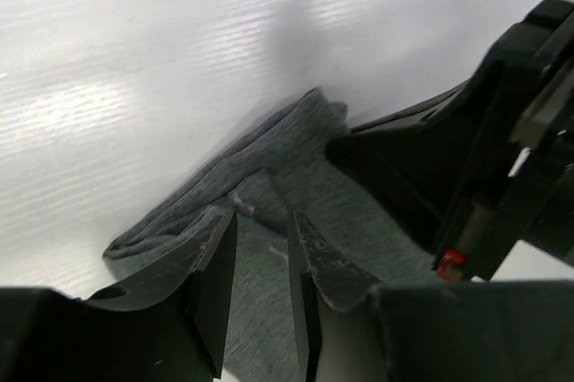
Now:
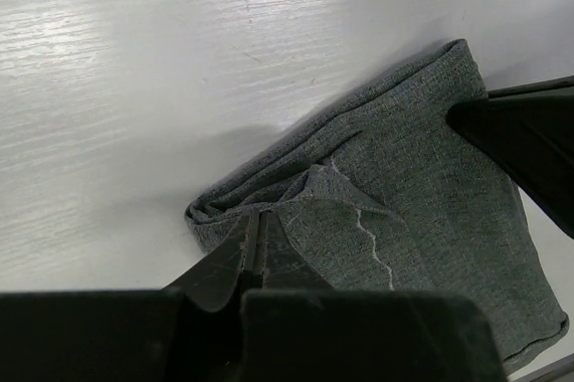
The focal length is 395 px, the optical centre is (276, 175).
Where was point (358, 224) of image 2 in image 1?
[271, 248]
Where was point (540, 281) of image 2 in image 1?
hidden
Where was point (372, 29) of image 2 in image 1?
[256, 86]
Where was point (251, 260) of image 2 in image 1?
on the gripper
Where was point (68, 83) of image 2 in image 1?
[3, 154]
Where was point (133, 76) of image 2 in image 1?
[55, 144]
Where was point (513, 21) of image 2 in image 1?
[387, 65]
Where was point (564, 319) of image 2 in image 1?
hidden
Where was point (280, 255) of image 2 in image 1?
on the gripper
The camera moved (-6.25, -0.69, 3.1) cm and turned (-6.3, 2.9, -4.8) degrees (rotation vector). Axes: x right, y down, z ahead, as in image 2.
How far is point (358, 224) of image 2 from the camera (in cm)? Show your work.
In image 1: (271, 248)
Lens distortion: small
With the camera's turn undone = (271, 248) rotated by (6.3, -2.9, 4.8) degrees = (247, 202)
Disparity in x = 247 - 358 = -111 px
Pixels from centre = 247 - 276 = -29 px
Depth = (focal length * move right - pixels from centre * move ahead) / disparity = (395 * (-6.25) - (-29) * 3.1) / (-111) = (-2468.75 - (-89.9)) / (-111) = -2378.85 / (-111) = 21.4 cm
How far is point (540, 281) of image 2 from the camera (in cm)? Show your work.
In image 1: hidden, so can't triangulate
Estimated depth: about 25.6 cm
